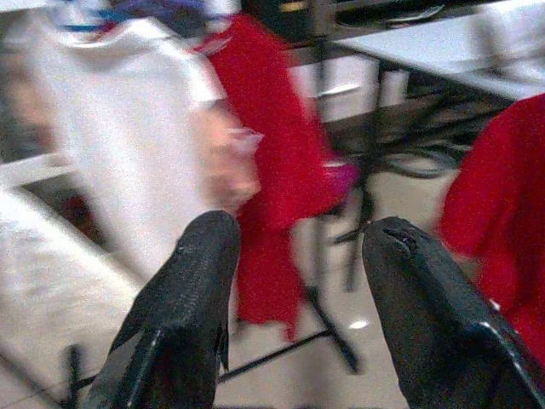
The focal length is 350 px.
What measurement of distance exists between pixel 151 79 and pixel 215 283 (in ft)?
1.243

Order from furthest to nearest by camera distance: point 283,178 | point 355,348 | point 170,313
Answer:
point 355,348, point 283,178, point 170,313

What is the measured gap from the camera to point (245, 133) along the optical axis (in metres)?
0.475

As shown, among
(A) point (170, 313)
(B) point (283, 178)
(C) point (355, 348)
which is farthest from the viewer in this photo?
(C) point (355, 348)

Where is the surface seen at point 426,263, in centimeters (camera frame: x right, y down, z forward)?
(3.1, 1.2, 7.1)

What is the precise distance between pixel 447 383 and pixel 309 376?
93.2 cm

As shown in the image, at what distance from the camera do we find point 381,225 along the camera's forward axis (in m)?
0.091

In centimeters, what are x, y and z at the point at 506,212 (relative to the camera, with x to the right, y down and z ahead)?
(27.5, 0.7, 40.9)

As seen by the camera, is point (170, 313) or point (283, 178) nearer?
point (170, 313)

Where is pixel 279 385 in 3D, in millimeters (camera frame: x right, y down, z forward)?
(10, 461, 888)

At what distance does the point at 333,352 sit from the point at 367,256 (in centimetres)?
93.5

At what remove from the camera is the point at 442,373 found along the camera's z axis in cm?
6.3

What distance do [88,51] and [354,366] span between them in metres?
0.885

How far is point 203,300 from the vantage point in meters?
0.064

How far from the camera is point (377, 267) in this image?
0.088 meters

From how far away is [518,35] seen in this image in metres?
0.372

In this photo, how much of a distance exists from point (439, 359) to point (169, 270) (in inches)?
2.13

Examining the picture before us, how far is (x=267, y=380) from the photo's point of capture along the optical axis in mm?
901

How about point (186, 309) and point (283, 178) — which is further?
point (283, 178)

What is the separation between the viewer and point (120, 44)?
1.220 feet

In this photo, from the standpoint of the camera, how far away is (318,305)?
1018 millimetres

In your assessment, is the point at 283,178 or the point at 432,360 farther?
the point at 283,178

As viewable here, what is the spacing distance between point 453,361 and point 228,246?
5.3 centimetres
